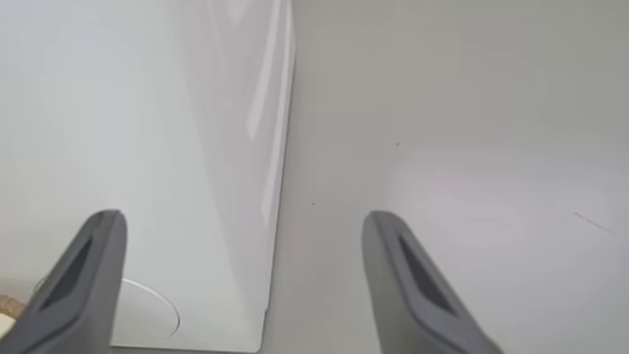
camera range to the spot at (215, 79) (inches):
11.0
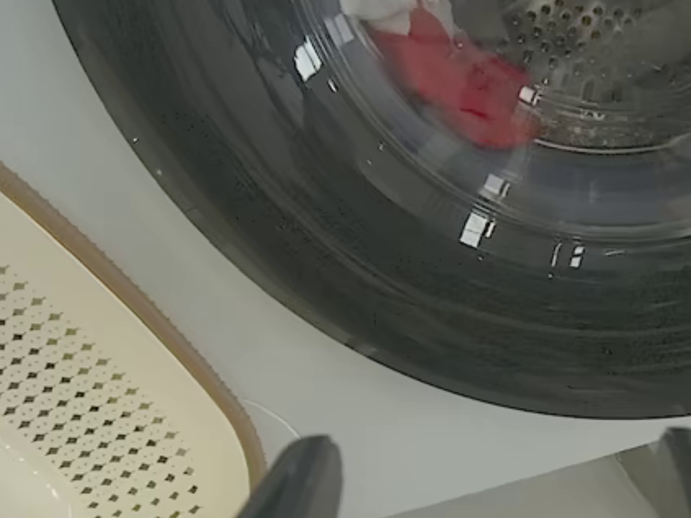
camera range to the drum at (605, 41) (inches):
15.7
